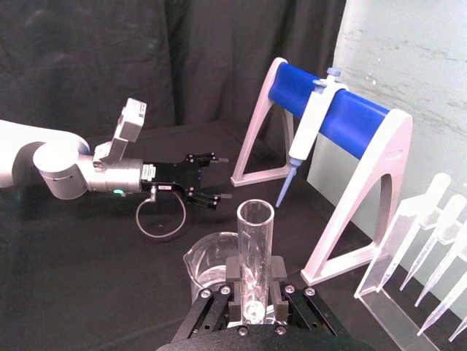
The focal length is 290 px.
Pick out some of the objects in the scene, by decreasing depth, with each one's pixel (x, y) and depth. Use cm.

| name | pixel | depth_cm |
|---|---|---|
| white and blue pipette | [320, 99] | 40.1 |
| glass beaker | [205, 262] | 37.4 |
| blue and white stand | [379, 137] | 34.1 |
| plastic transfer pipette | [454, 297] | 31.4 |
| plastic transfer pipette | [441, 182] | 30.5 |
| plastic transfer pipette | [457, 202] | 29.3 |

